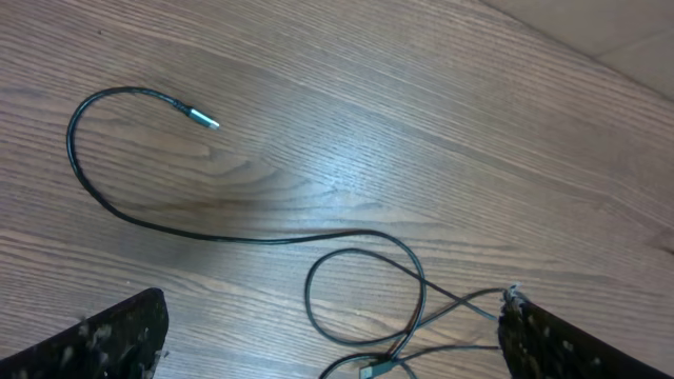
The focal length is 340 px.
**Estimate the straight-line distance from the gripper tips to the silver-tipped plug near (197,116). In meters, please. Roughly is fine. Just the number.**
0.28

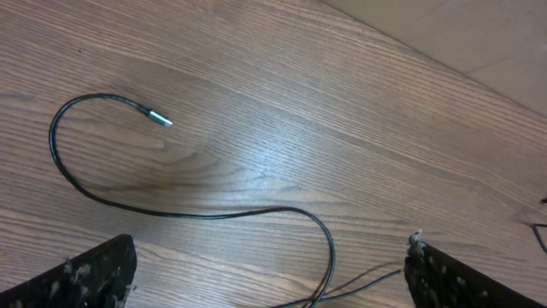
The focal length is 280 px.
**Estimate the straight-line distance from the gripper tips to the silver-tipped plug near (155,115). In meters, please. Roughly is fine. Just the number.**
0.29

